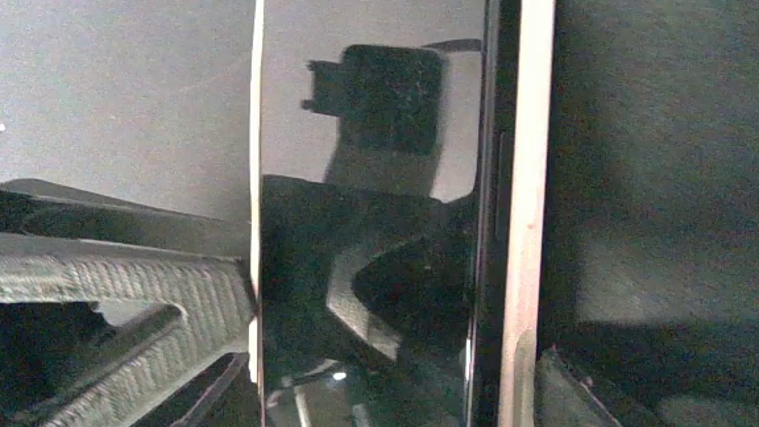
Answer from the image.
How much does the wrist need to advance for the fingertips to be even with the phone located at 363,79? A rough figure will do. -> Approx. 0.03 metres.
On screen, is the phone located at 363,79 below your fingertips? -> No.
